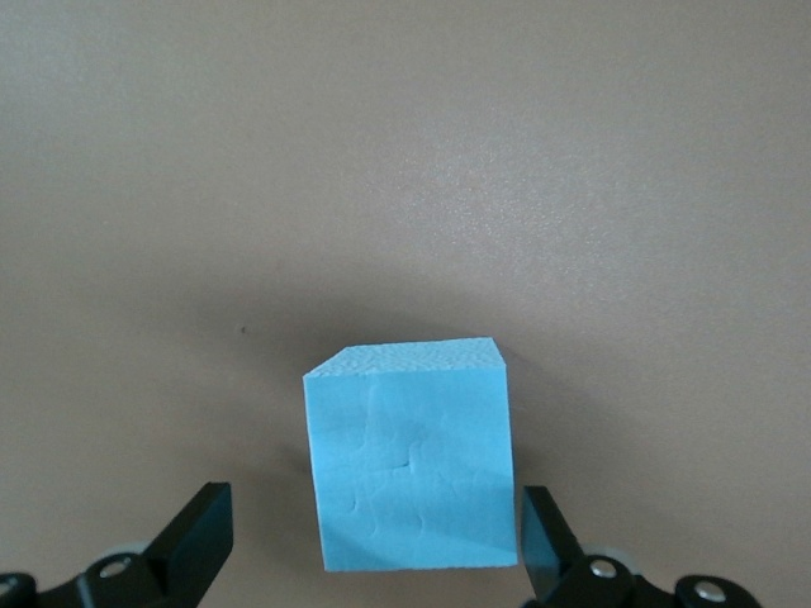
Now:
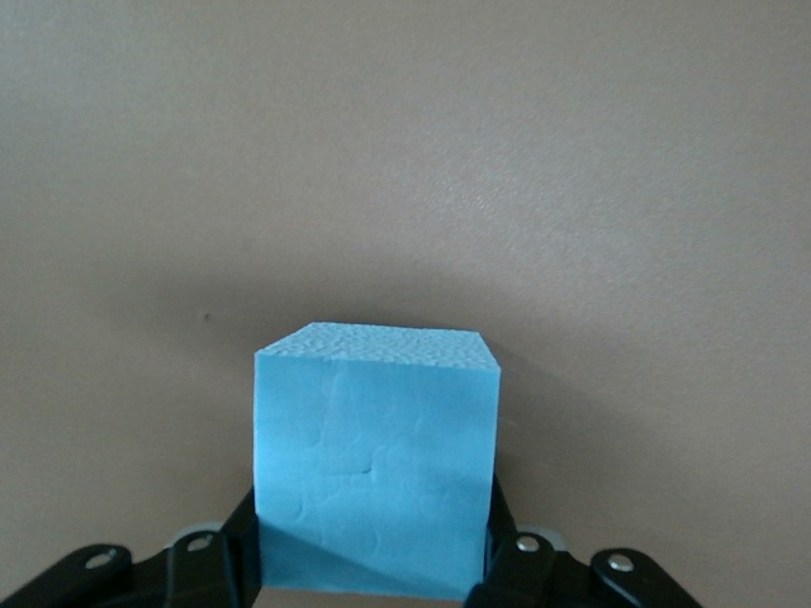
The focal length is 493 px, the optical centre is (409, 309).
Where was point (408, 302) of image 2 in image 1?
[424, 317]
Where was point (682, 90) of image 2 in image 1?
[666, 132]
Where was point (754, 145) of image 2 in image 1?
[729, 180]
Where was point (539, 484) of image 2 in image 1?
[540, 479]
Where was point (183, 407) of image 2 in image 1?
[221, 410]
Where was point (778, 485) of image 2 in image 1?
[752, 479]
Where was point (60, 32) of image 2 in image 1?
[115, 77]
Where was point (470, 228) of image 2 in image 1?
[479, 252]
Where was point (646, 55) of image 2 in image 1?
[634, 101]
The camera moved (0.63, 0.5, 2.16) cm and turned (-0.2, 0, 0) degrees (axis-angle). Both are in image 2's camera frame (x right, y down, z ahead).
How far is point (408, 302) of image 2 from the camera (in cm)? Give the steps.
Same point in image 1: (424, 317)
Lens distortion: small
With the camera's turn undone = (424, 317) rotated by (0.2, 0, 0) degrees = (424, 315)
Parallax in x = 424 − 408 = 16 px
Pixels from centre = 424 − 409 = 15 px
Depth = (focal length × move right − pixels from centre × move ahead) ÷ parallax = (493 × 0.63 − 15 × 2.16) ÷ 16 = (310.59 − 32.4) ÷ 16 = 278.19 ÷ 16 = 17.4 cm
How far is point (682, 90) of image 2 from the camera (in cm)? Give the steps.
Same point in image 1: (666, 132)
Lens distortion: small
With the camera's turn undone = (666, 132) rotated by (0.2, 0, 0) degrees = (666, 130)
Parallax in y = 130 − 90 = 40 px
Pixels from centre = 130 − 309 = -179 px
Depth = (focal length × move down − pixels from centre × move ahead) ÷ parallax = (493 × 0.5 − (-179) × 2.16) ÷ 40 = (246.5 − (-386.64)) ÷ 40 = 633.14 ÷ 40 = 15.8 cm
